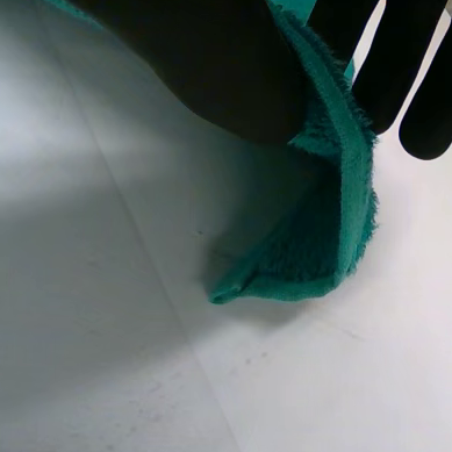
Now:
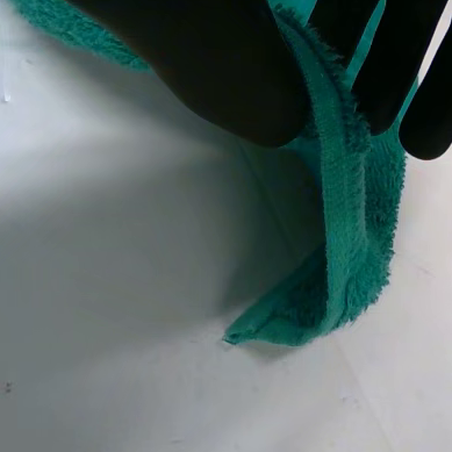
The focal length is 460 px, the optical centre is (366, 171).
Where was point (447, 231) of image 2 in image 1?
[381, 286]
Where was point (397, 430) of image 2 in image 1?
out of view
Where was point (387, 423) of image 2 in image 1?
out of view
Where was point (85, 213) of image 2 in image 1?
out of view
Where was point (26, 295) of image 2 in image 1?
out of view
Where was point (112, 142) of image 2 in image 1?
out of view
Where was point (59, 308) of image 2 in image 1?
out of view
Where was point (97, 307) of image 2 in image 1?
out of view
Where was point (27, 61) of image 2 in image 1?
out of view
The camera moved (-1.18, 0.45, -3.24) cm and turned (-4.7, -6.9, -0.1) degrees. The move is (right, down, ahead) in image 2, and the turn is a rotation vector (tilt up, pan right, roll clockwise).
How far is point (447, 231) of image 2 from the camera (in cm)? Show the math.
Match in image 1: (381, 286)
Lens distortion: small
With the camera's turn undone = (381, 286) rotated by (4.7, 6.9, 0.1) degrees = (436, 248)
Shift in y = 248 - 231 = 17 px
Pixels from centre = 248 - 171 = 77 px
Depth = (focal length × move down - pixels from centre × move ahead) / shift = (460 × 0.45 - 77 × (-3.24)) / 17 = (207 - (-249.48)) / 17 = 456.48 / 17 = 26.9 cm
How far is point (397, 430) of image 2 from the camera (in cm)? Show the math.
Match in image 1: out of view, so can't triangulate
Depth by eye ≈ 18.5 cm
